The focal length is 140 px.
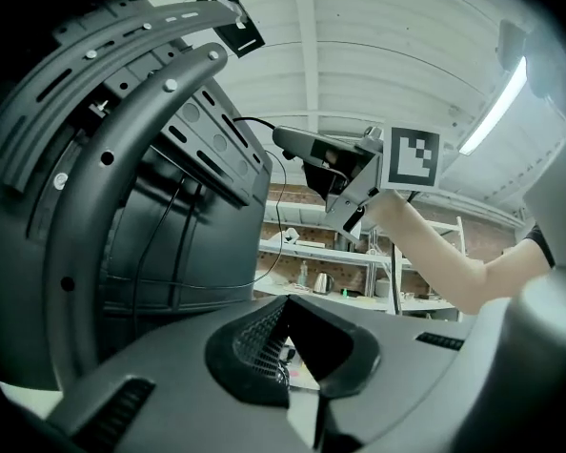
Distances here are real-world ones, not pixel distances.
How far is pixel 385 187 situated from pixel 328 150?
70 mm

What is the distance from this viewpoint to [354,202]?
0.15m

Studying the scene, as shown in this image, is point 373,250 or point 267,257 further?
point 267,257

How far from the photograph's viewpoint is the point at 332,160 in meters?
0.15

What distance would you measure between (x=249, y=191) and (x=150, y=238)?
20.3cm

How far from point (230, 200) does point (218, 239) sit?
0.11m

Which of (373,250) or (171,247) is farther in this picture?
(373,250)

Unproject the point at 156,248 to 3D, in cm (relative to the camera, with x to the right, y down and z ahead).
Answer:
(-20.6, 3.6, 19.1)

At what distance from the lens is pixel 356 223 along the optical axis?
0.18 metres

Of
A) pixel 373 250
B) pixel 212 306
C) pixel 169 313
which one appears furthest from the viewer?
pixel 373 250

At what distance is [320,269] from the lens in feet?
6.14

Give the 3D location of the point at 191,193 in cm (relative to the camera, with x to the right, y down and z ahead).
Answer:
(-18.2, -6.6, 25.5)

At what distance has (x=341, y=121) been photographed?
4.745 ft

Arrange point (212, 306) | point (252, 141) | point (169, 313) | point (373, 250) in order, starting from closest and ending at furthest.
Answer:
point (169, 313), point (212, 306), point (252, 141), point (373, 250)

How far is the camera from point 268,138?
1.90 meters

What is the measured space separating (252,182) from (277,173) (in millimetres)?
2245

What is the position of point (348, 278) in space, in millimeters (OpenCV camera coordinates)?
(864, 697, 1755)

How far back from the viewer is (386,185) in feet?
0.39

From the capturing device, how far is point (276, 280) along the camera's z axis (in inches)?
55.12

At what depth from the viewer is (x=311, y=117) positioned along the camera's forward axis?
1.32m

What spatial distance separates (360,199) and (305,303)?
116mm

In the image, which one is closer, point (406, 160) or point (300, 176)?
point (406, 160)

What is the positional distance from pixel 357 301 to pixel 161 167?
1.50 metres
